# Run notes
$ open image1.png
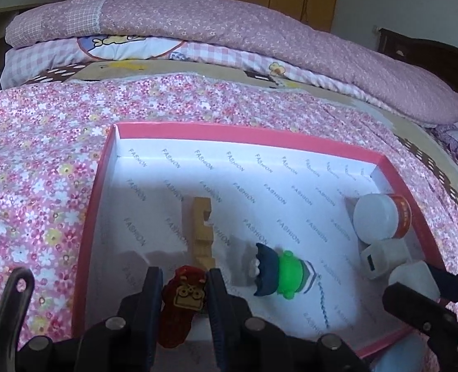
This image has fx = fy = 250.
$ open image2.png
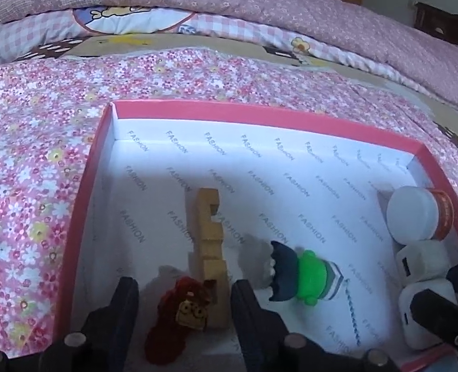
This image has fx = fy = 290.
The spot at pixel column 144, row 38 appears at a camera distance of 20 inches.
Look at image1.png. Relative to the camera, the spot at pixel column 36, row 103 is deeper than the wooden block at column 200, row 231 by 5 inches.
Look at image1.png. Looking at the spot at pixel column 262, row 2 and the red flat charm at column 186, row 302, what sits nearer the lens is the red flat charm at column 186, row 302.
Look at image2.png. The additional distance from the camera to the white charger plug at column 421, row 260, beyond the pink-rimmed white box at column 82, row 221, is 1 inch.
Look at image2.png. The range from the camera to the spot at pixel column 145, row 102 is 7 inches.
